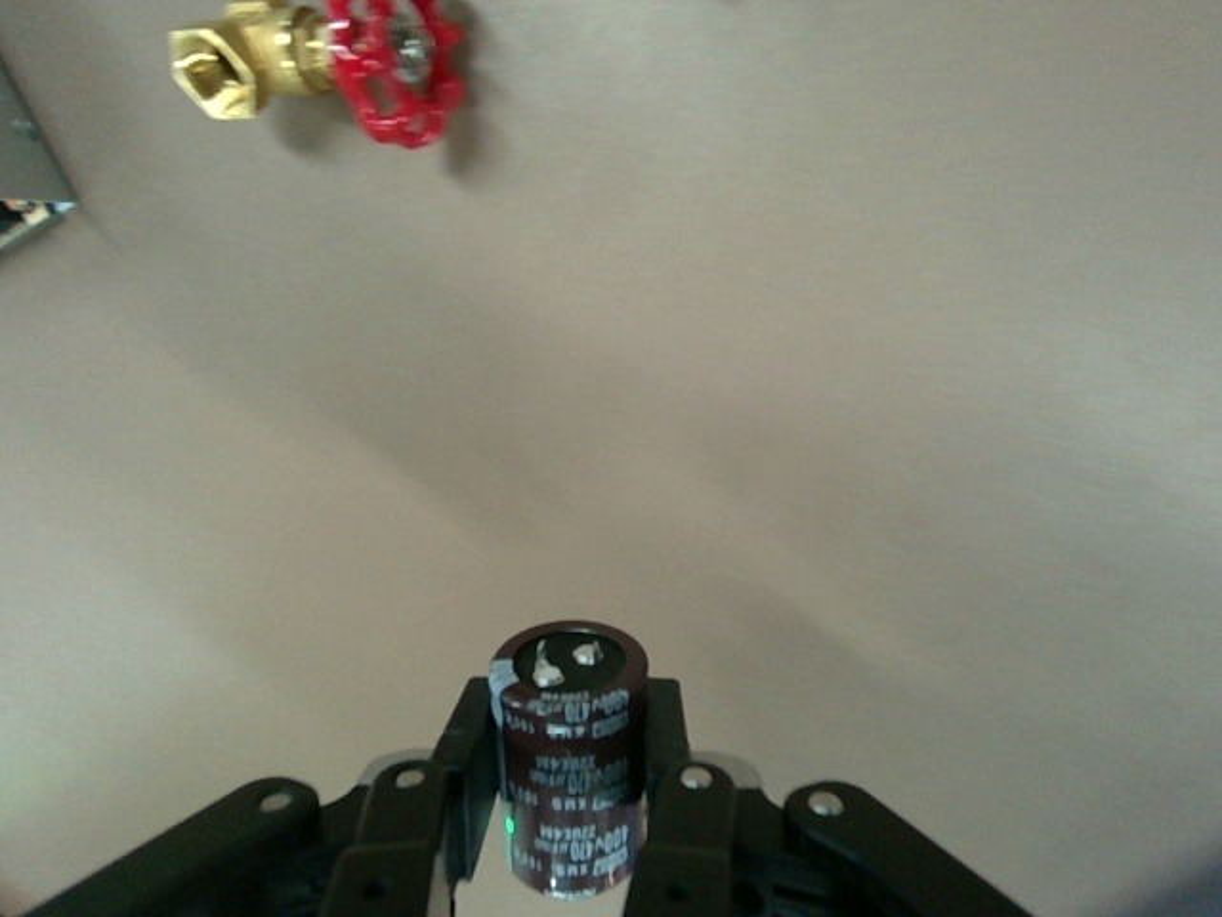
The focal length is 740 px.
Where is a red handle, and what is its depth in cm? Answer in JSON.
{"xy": [401, 115], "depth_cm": 20.0}
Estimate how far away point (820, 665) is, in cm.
26.3
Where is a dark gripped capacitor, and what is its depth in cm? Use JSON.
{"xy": [566, 682], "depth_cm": 14.5}
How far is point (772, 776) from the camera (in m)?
0.28
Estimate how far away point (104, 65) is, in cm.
25.0
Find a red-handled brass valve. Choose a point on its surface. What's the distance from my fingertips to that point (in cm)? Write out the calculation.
Where the fingertips would meet: pixel (570, 746), depth ≈ 16.4 cm
Red-handled brass valve: pixel (379, 48), depth ≈ 18.8 cm
Ahead = object depth - fingertip depth = 18.8 - 16.4 = 2.4 cm
Right of the fingertips ≈ -5.1 cm
Down from the fingertips ≈ -16.9 cm
Distance = sqrt(ahead^2 + right^2 + down^2) = sqrt(2.4^2 + (-5.1)^2 + (-16.9)^2) = 17.8 cm
